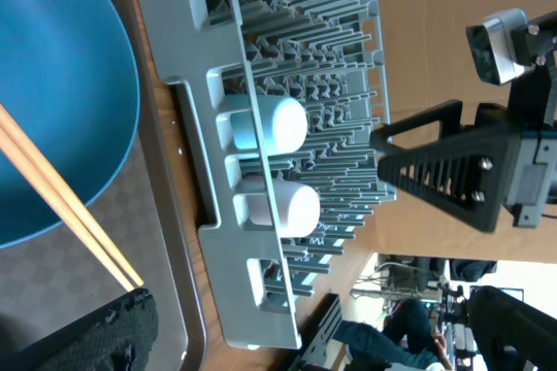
### Find: distance between gripper tips and the dishwasher rack near column 257, row 47.
A) 41 centimetres
B) 81 centimetres
C) 160 centimetres
D) 21 centimetres
A

### Compute the x-y correction (end-effector frame, no approach) needed to point the gripper at the blue plate near column 57, row 65.
A) 18 centimetres right, then 5 centimetres down
B) 18 centimetres left, then 5 centimetres down
C) 18 centimetres right, then 5 centimetres up
D) 18 centimetres left, then 5 centimetres up
D

### If the gripper moves 13 centimetres in the direction it points, is it still short of the blue plate near column 57, row 65, or not?
A) Yes
B) No
A

